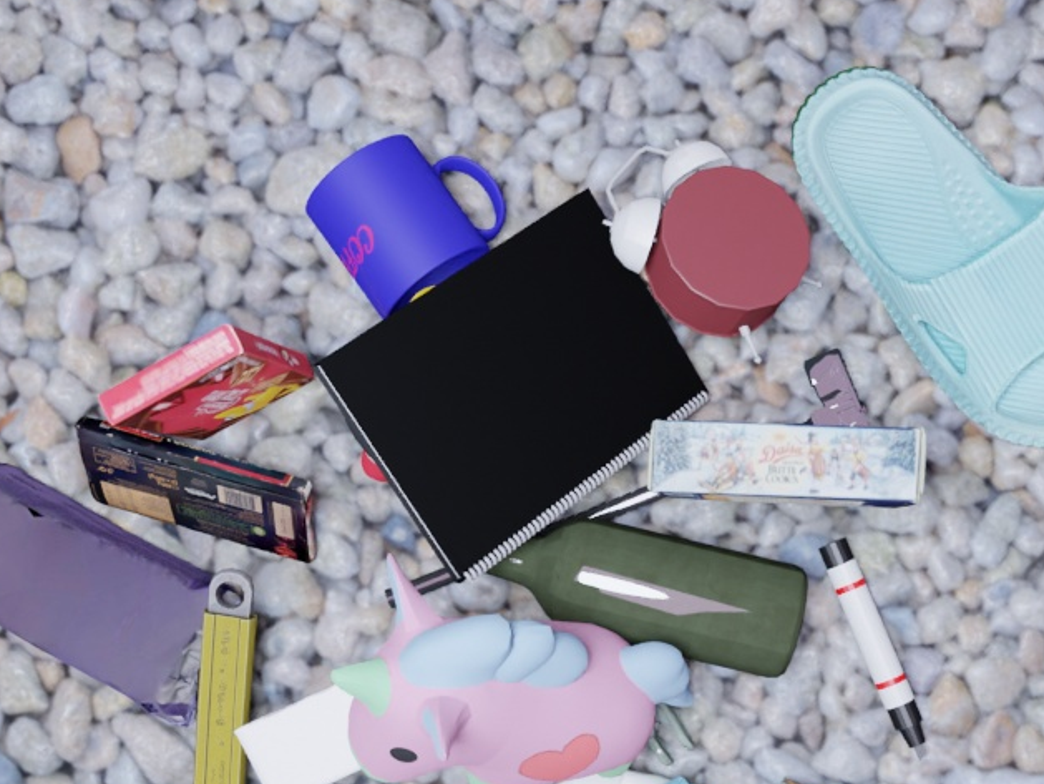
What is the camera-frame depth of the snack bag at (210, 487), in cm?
96.1
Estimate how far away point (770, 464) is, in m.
0.848
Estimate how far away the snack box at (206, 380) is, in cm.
92.1
